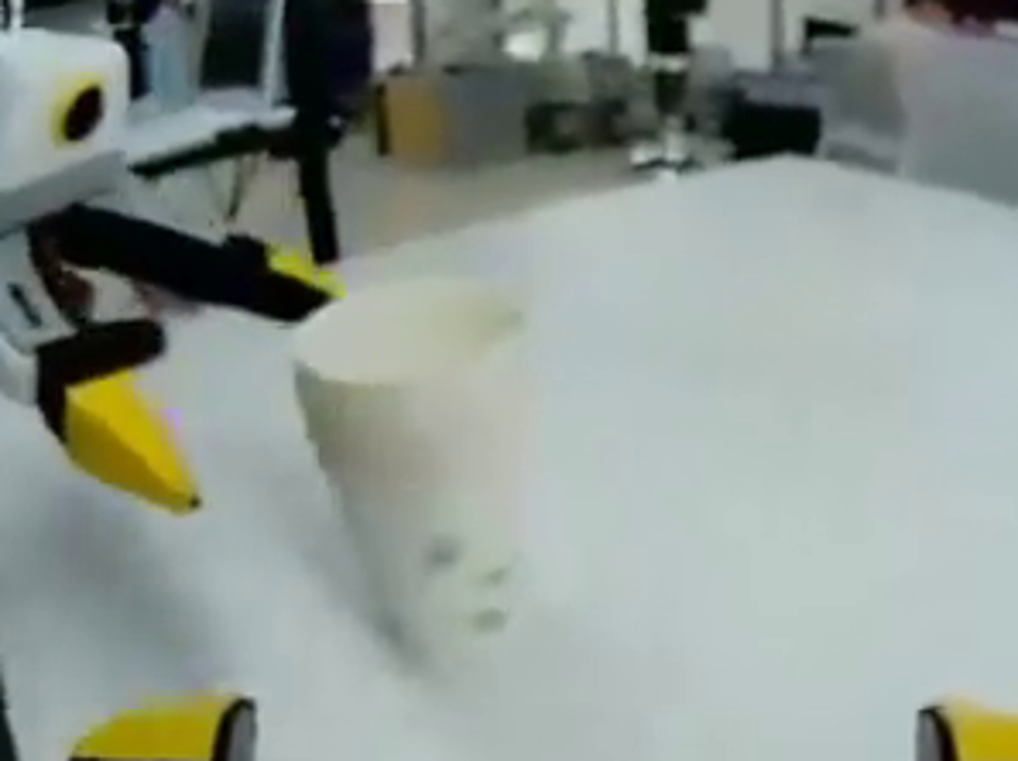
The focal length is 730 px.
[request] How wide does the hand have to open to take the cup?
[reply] 5.7 centimeters
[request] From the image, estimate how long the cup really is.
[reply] 12.5 centimeters
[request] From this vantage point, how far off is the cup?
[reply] 19.1 centimeters
